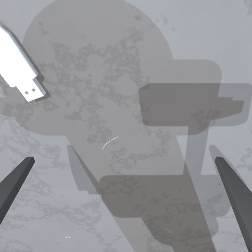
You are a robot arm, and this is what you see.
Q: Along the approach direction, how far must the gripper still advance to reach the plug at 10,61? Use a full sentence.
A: Only counting the approach direction, the plug at 10,61 is forward of the fingertip plane by 2.8cm.
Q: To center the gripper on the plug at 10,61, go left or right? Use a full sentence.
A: Horizontally, the plug at 10,61 is offset from the gripper to the left.
